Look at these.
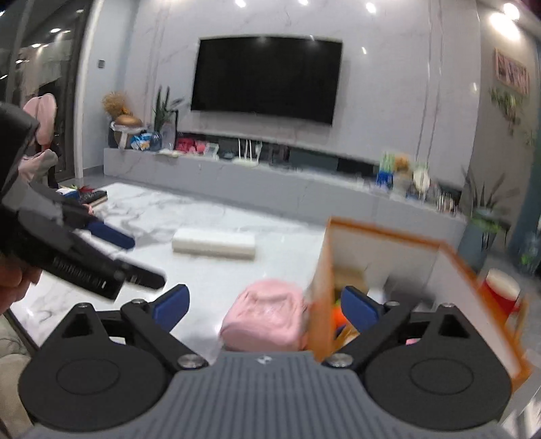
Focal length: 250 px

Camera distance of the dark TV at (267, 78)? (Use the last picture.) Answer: Roughly 1.73 m.
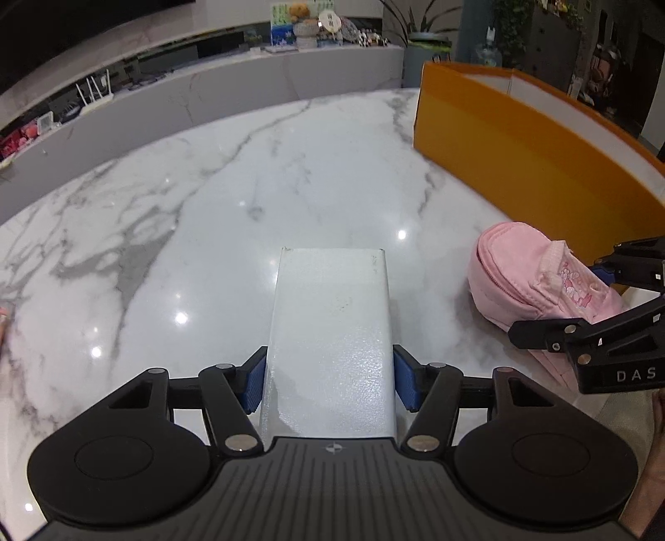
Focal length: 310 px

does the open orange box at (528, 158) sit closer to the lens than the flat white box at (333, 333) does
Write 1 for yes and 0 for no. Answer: 0
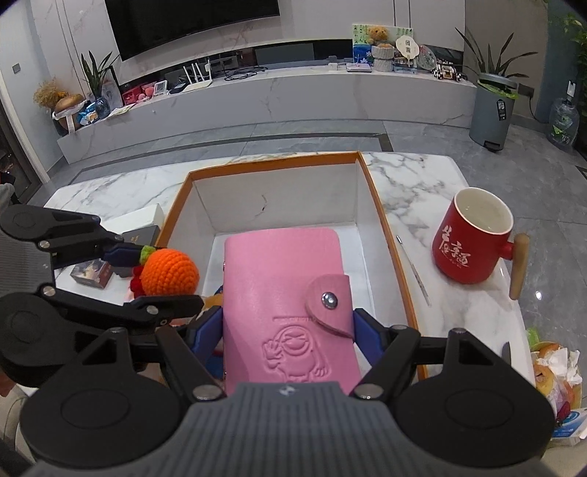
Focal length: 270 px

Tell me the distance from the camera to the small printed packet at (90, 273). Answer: Maybe 0.37 m.
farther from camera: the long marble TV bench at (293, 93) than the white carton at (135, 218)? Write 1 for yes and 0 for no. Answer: 1
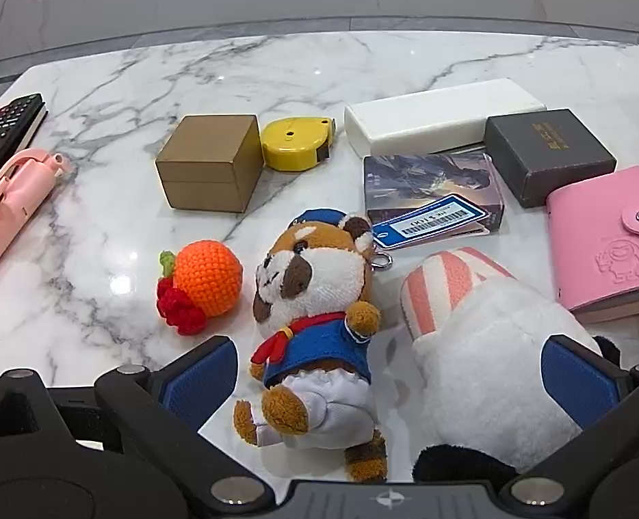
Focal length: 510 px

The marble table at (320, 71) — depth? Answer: Maybe 0.51 m.
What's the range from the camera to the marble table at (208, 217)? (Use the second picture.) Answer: About 0.28 m.
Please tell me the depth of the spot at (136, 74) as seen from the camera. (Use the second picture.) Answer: I'd say 1.18 m.
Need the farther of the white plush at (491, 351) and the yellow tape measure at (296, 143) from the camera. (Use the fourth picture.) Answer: It would be the yellow tape measure.
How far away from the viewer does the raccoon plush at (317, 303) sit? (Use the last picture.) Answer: It's 0.23 m away.
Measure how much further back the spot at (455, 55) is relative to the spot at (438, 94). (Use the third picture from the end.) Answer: About 1.68 m.
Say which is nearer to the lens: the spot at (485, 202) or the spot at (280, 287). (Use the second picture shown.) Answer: The spot at (280, 287), it seems.
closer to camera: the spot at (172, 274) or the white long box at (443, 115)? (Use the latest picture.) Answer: The spot at (172, 274) is closer.
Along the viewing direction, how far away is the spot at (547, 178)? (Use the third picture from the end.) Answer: Looks like 0.22 m.
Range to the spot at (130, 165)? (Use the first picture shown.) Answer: The depth is 2.21 m.
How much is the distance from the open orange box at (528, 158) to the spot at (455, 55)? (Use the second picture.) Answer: Somewhere around 2.60 m.
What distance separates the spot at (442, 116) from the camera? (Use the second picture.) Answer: It's roughly 0.30 m from the lens.
